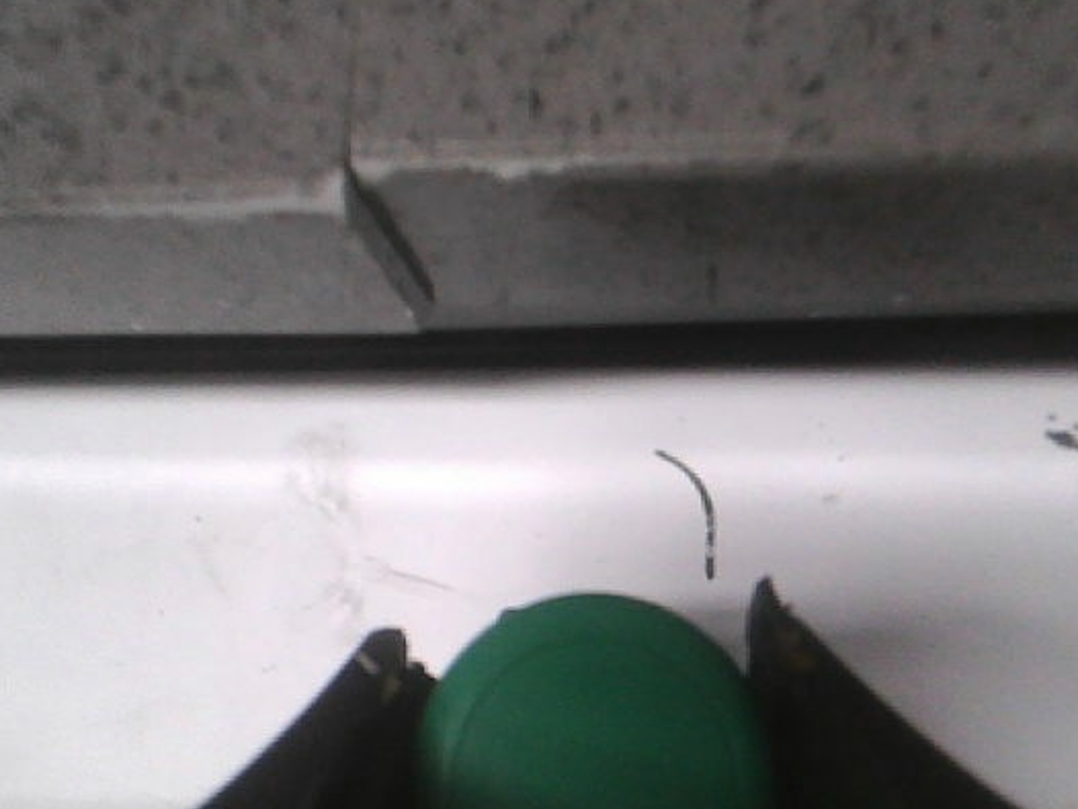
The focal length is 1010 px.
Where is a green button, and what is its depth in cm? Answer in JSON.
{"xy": [595, 760], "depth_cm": 8.1}
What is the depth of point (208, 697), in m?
0.202
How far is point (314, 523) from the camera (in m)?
0.209
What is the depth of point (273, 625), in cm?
20.5
